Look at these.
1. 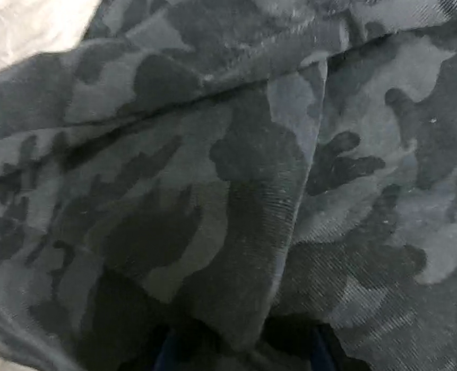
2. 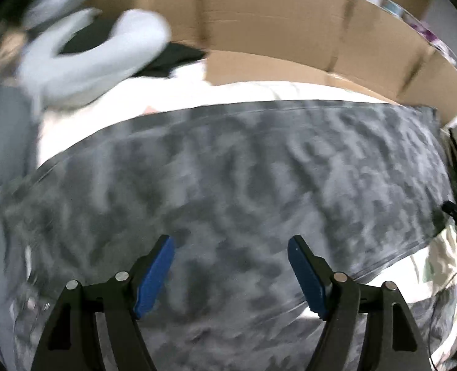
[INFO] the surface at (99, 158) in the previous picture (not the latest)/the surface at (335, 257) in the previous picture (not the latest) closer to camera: The surface at (335, 257) in the previous picture (not the latest)
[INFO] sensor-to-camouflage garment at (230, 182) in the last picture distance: 26.0 centimetres
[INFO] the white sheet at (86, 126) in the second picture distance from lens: 23.3 centimetres
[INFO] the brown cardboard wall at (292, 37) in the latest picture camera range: 34.1 centimetres
